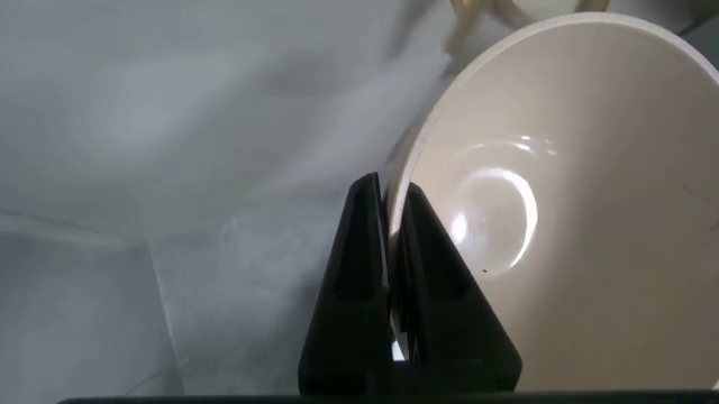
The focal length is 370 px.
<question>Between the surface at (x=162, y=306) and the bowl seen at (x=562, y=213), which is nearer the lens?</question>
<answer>bowl seen at (x=562, y=213)</answer>
